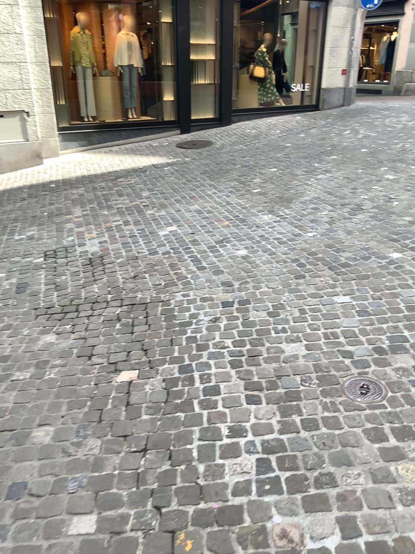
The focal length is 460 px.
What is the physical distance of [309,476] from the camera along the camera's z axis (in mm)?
1769

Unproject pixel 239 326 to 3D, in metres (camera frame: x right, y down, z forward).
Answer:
(0.21, 0.35, 2.87)

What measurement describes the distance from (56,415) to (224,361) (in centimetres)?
91

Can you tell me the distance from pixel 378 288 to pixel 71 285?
2.34 m

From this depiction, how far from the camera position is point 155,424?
2.12m

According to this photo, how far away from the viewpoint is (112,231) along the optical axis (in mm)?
4816

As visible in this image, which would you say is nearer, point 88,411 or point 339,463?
point 339,463

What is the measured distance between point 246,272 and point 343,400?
1.61m

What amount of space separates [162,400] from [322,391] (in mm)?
783

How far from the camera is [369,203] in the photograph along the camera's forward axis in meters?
4.83

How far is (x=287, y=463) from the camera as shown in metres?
1.84

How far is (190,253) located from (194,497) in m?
2.57

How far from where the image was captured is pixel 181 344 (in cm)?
275

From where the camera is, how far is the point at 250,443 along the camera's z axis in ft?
6.42

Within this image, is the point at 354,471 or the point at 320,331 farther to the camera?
the point at 320,331

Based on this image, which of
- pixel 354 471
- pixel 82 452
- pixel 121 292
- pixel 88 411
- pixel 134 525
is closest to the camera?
pixel 134 525

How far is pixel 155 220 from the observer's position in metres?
4.99

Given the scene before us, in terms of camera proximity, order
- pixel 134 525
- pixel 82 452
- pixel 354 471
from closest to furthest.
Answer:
pixel 134 525
pixel 354 471
pixel 82 452

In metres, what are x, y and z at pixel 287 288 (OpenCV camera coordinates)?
(0.58, 0.12, 3.30)

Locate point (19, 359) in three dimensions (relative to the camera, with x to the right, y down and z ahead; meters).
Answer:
(-1.12, 0.53, 2.75)

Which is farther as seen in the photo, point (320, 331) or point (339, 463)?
point (320, 331)

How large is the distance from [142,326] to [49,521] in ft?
4.72

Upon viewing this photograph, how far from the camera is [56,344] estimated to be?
2.88 m
